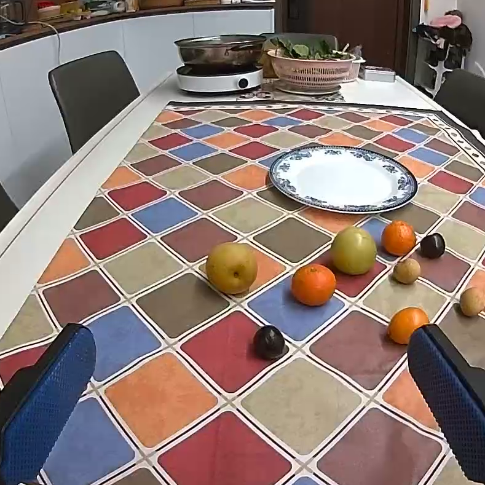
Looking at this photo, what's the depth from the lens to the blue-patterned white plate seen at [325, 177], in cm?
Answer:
about 55.0cm
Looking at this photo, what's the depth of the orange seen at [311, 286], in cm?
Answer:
about 32.8cm
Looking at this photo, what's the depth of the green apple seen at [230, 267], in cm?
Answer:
about 33.6cm
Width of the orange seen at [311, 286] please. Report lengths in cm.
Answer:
about 4.1cm
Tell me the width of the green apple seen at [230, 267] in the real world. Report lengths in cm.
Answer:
about 4.8cm
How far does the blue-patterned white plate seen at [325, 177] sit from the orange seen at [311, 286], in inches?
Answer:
about 10.2in
